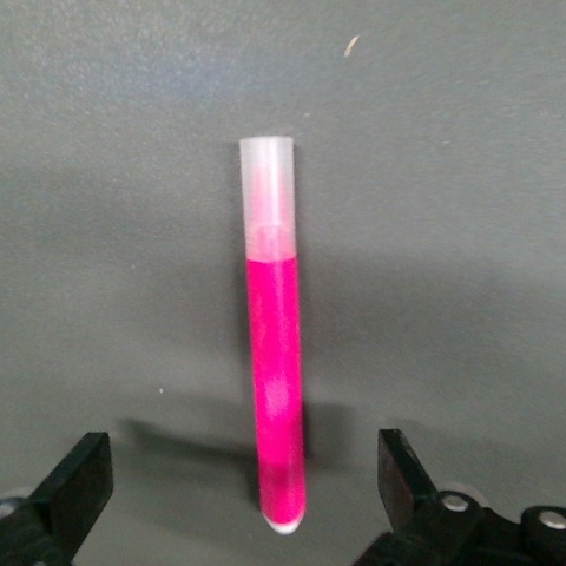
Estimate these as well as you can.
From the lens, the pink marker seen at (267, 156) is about 13.7 cm away.
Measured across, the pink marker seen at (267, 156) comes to 1.5 cm.
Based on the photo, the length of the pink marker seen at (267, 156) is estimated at 13.4 cm.
